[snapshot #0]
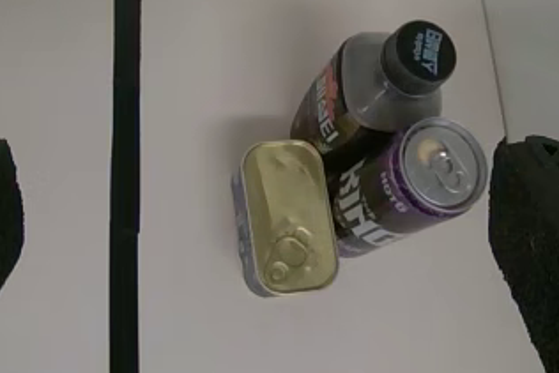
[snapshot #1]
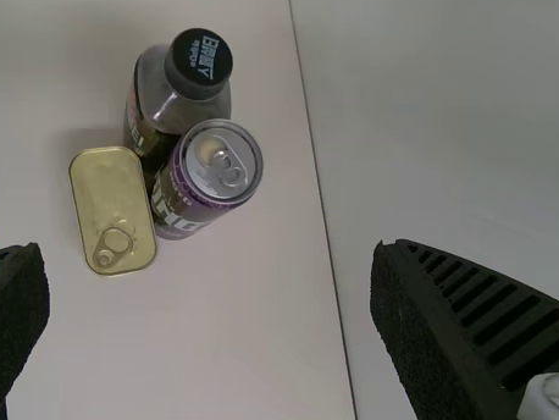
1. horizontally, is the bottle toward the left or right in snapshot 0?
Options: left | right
right
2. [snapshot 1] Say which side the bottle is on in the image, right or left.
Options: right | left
left
